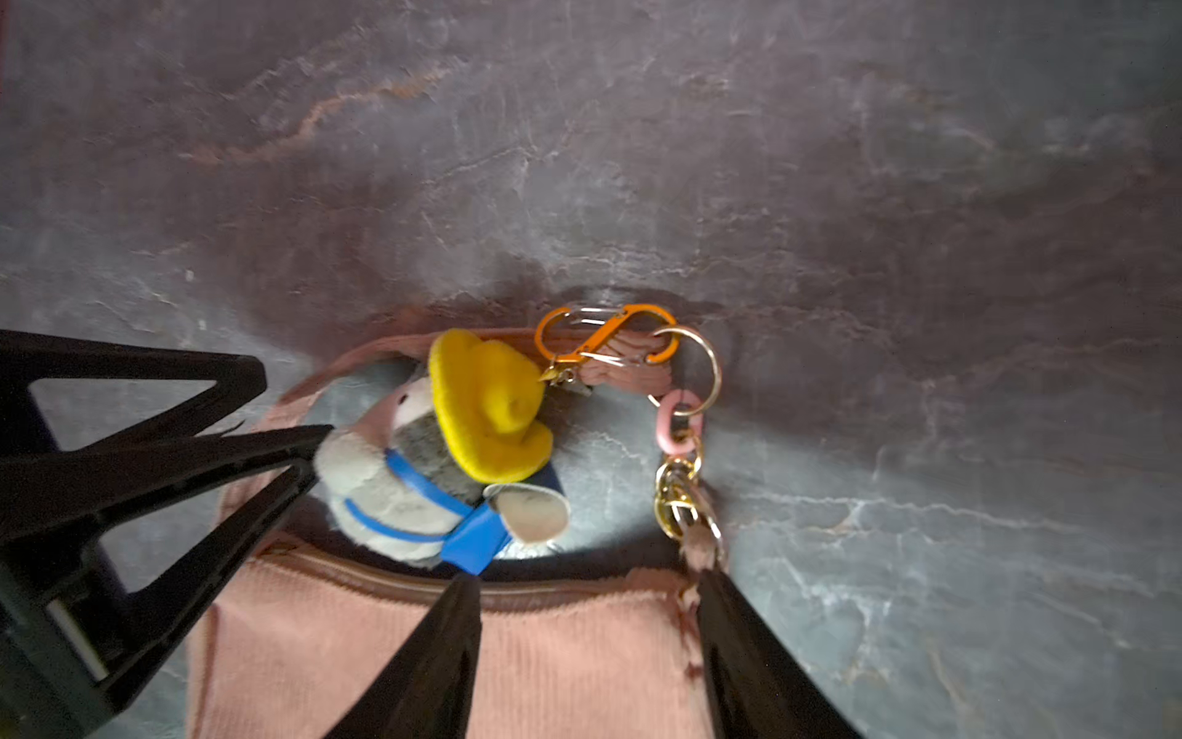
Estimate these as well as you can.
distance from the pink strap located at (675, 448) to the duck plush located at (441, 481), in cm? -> Approximately 8 cm.
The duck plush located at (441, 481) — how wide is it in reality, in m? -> Approximately 0.07 m.
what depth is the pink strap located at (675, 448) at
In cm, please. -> Approximately 15 cm.
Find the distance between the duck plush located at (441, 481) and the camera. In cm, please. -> Approximately 13 cm.
